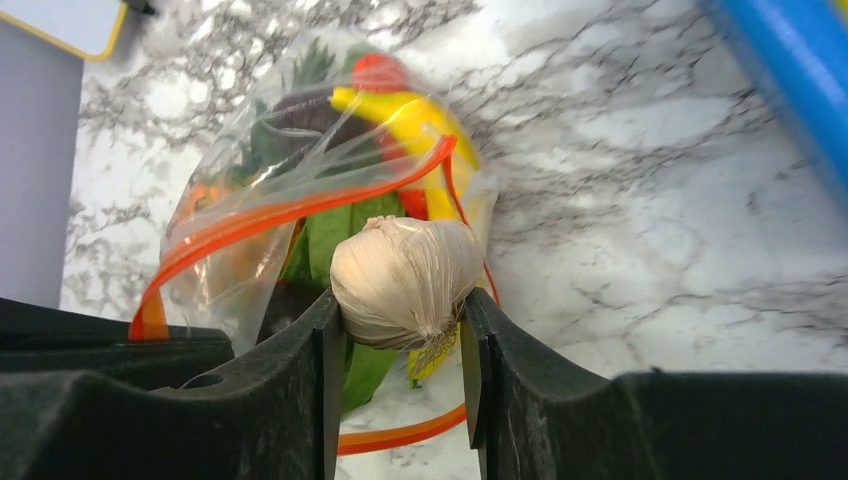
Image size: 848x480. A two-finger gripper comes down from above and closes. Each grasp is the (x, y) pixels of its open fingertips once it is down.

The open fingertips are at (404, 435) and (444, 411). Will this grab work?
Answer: No

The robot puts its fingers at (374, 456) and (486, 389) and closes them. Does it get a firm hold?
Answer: Yes

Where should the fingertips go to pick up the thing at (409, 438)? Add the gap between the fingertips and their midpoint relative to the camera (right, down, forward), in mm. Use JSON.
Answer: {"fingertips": [[419, 392], [433, 455]], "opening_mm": 31, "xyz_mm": [0, 92, 221]}

